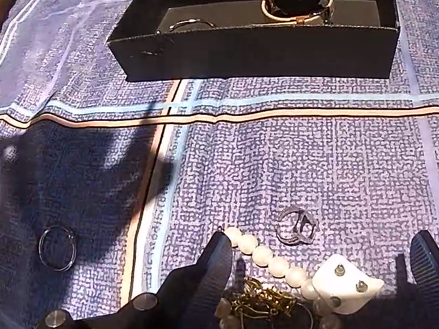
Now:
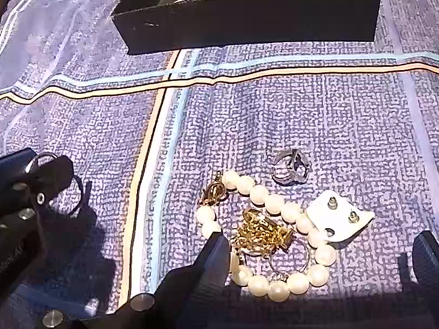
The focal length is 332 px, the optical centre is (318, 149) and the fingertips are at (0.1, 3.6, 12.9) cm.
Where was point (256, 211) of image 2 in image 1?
[258, 273]
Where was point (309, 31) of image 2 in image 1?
[320, 66]
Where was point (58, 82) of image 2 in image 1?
[53, 109]
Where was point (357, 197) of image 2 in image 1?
[366, 261]
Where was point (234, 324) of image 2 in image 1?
out of view
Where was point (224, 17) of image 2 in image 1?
[228, 47]
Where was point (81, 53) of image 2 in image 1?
[78, 76]
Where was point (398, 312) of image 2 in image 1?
out of view
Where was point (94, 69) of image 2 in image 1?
[90, 95]
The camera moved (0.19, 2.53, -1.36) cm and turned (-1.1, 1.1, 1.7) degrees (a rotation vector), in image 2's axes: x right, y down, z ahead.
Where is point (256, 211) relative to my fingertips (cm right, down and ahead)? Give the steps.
Match in image 1: (258, 273)
Lens distortion: too large to triangulate
Estimated depth ≈ 15.9 cm
Right of the camera ≈ -3.1 cm
Down from the camera ≈ 3.1 cm
Offset = (right, down, depth) − fingertips = (-3.1, 3.1, 15.9) − (0.1, 3.6, 12.9) = (-3.2, -0.5, 3.0) cm
If I closed now, would that point be between the fingertips? no
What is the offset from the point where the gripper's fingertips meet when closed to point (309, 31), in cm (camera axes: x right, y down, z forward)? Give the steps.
Match in image 1: (320, 66)
Lens distortion: too large to triangulate
Estimated depth ≈ 22.0 cm
Right of the camera ≈ -0.6 cm
Down from the camera ≈ -8.1 cm
Offset = (right, down, depth) − fingertips = (-0.6, -8.1, 22.0) − (0.1, 3.6, 12.9) = (-0.7, -11.7, 9.1) cm
If I closed now, would that point be between the fingertips? no
